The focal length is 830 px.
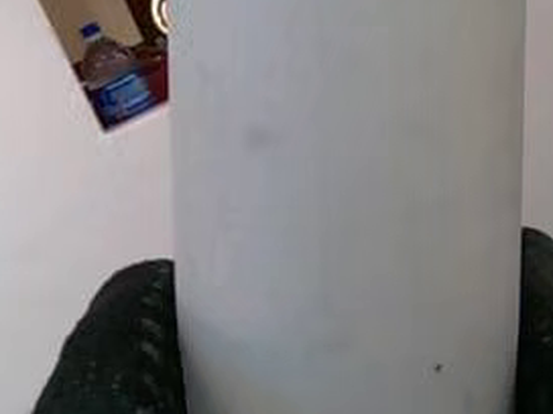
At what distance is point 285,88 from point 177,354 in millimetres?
28

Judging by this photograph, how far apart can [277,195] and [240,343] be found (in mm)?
13

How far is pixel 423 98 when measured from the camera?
0.218 feet

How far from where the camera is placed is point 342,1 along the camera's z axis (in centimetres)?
6.5

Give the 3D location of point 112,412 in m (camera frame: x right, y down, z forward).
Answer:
(-0.013, 0.017, 0.065)

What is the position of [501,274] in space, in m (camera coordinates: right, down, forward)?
(0.020, 0.006, 0.072)

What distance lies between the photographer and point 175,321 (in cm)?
7.9

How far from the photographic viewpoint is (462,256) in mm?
69

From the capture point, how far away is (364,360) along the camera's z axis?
68 millimetres

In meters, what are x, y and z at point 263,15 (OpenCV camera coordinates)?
(-0.001, -0.016, 0.066)

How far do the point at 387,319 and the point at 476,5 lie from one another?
0.03 meters

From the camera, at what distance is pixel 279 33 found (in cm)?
6.6

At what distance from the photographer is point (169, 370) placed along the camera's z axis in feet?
0.24

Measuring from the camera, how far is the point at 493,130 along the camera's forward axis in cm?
7.0

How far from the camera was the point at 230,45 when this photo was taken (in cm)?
6.8
